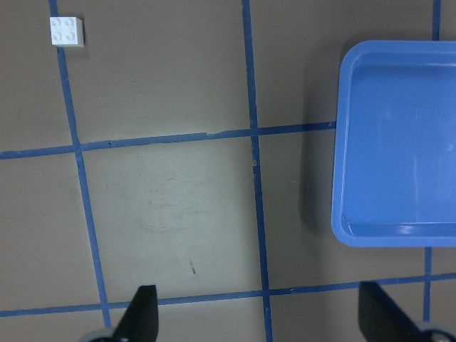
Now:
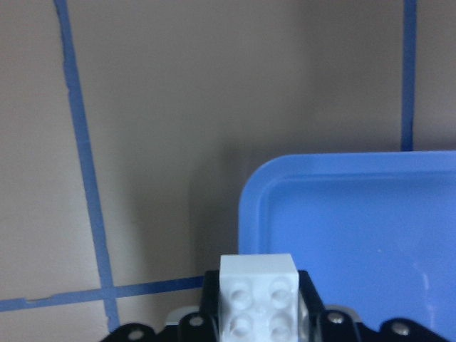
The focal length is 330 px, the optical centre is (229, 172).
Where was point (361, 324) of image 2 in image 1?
on the gripper
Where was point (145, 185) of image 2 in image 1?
[282, 65]
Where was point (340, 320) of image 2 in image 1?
on the gripper
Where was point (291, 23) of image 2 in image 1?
out of view
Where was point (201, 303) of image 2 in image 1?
on the gripper
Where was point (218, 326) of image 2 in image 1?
on the gripper
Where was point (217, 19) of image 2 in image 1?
out of view
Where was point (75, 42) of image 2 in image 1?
out of view
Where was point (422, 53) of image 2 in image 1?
out of view
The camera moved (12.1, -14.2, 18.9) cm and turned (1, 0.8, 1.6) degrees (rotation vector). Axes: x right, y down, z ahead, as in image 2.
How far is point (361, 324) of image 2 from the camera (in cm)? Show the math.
In image 1: it moves with the camera, so can't triangulate
Estimated depth ≈ 11.5 cm
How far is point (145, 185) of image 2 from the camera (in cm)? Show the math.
In image 1: (282, 65)
Lens distortion: small
Corrected for the turn = (282, 65) rotated by (-1, -0.8, -1.6) degrees = (274, 70)
Parallax in x = 274 − 145 = 129 px
Pixels from centre = 274 − 229 = 45 px
Depth = (focal length × move right − pixels from centre × move ahead) ÷ parallax = (330 × 12.1 − 45 × 18.9) ÷ 129 = (3993 − 850.5) ÷ 129 = 3142.5 ÷ 129 = 24.4 cm
